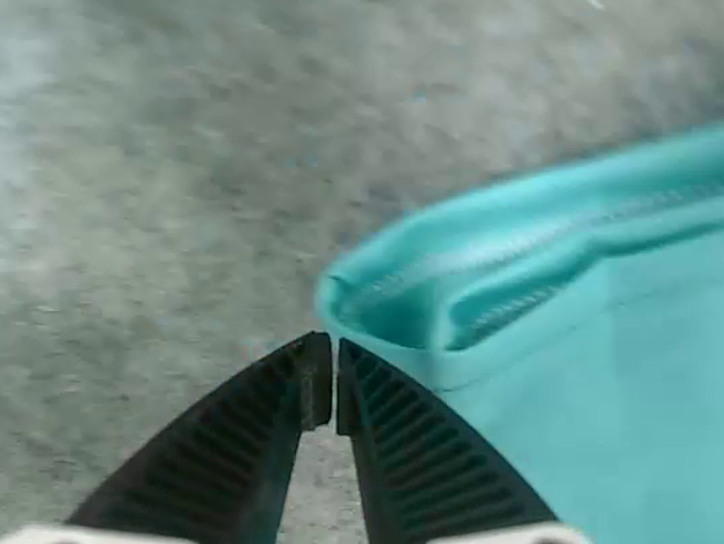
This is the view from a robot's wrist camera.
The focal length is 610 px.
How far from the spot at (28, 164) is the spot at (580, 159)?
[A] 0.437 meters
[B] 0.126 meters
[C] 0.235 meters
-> B
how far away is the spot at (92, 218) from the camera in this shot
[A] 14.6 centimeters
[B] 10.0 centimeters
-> A
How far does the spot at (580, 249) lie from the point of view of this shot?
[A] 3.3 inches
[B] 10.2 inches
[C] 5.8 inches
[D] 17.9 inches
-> C
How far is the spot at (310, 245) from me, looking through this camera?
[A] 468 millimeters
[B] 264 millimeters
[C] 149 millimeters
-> C
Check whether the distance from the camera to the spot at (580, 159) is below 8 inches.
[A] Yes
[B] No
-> A
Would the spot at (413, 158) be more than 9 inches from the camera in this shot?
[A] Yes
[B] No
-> B
